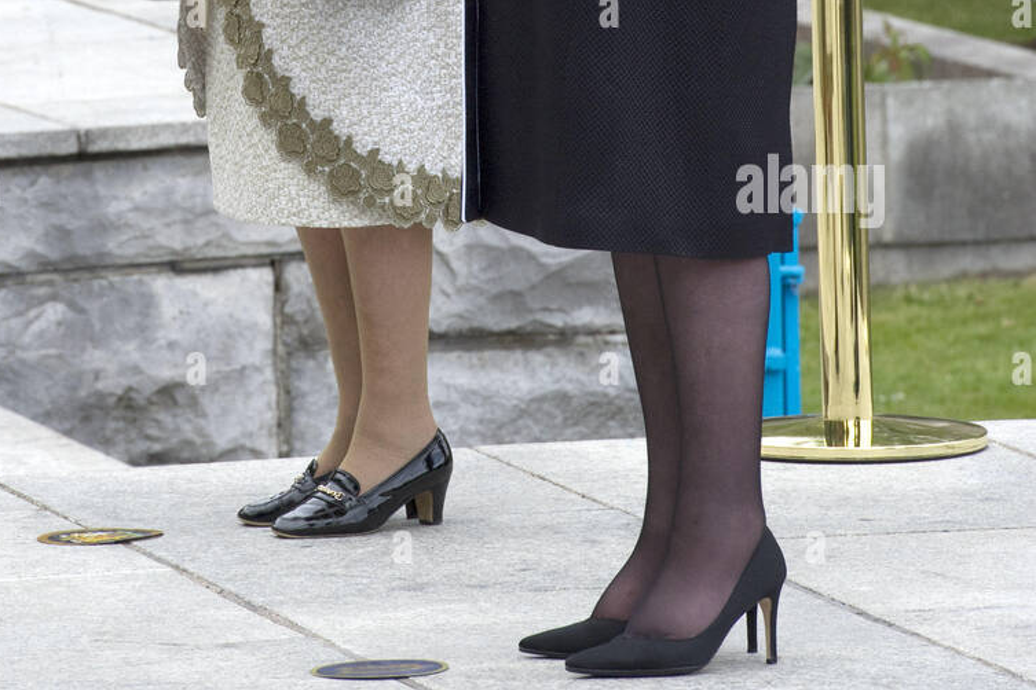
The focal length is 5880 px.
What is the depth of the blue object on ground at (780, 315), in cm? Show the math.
Opposite edges: (792, 215), (789, 417)
Physical size ≈ 37.9 cm
Apparent size = sqrt((792 - 789)^2 + (417 - 215)^2) = 202 px
Depth = focal length * physical size / apparent size = 5880 * 37.9 / 202 = 1103.2 cm
